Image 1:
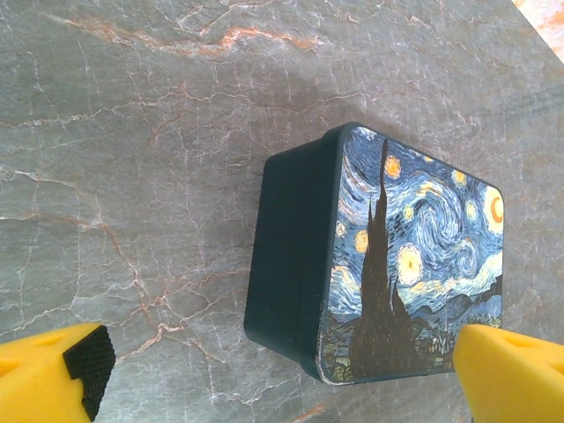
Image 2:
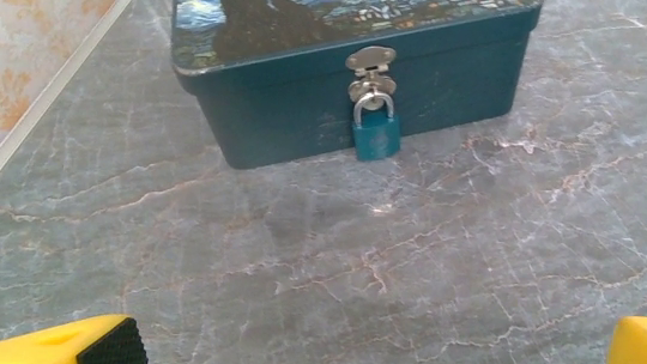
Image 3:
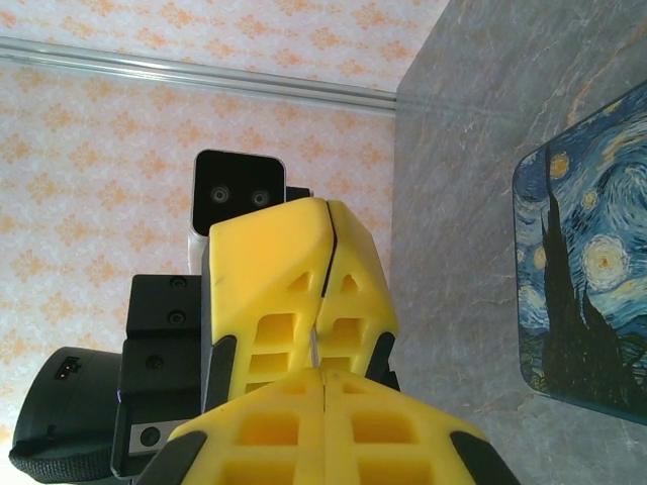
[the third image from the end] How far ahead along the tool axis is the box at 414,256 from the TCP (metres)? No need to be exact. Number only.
0.10
